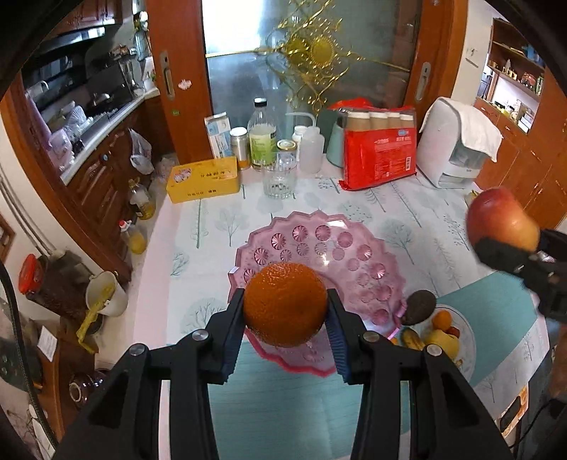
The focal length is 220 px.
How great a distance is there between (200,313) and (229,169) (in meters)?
0.346

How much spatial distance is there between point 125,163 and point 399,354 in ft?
5.769

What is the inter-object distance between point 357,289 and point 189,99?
0.613 metres

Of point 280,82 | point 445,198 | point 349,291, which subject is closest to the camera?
point 349,291

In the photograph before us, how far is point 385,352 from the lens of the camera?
0.217ft

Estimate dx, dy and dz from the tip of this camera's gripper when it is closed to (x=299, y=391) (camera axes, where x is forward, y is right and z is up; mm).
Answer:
(145, 26, -197)

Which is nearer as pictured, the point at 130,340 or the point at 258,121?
the point at 258,121

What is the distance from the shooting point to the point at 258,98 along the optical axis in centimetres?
44.8

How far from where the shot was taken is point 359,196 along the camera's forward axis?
0.532 meters

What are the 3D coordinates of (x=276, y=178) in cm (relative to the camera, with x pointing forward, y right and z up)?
(48.7, -1.3, 14.0)

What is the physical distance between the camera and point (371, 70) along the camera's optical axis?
18.05 inches

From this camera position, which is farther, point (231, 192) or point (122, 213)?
point (122, 213)

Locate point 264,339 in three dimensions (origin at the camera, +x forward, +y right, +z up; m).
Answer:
(0.099, -0.009, -0.049)

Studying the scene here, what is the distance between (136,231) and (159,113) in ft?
3.607

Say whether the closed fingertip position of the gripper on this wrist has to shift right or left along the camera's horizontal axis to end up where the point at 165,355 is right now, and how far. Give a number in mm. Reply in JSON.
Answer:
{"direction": "left", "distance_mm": 45}

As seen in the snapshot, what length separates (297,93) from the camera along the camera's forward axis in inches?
20.99

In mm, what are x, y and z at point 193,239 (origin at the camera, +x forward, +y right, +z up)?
(443, -190, 2)

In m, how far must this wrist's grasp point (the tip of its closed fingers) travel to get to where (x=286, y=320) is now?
0.037

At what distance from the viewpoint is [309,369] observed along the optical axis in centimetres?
24.1

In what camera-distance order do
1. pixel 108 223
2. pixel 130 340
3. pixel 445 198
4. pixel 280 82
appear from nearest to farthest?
pixel 280 82 → pixel 445 198 → pixel 130 340 → pixel 108 223

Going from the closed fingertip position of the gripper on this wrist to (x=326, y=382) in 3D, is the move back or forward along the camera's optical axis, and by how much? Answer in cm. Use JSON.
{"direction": "forward", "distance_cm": 15.3}

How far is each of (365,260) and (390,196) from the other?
27.3 centimetres

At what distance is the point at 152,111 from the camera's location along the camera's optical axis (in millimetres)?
1431

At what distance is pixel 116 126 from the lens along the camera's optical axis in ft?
3.398

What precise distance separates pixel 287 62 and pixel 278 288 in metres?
0.611

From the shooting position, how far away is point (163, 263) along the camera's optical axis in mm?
405

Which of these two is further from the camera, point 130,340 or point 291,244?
point 130,340
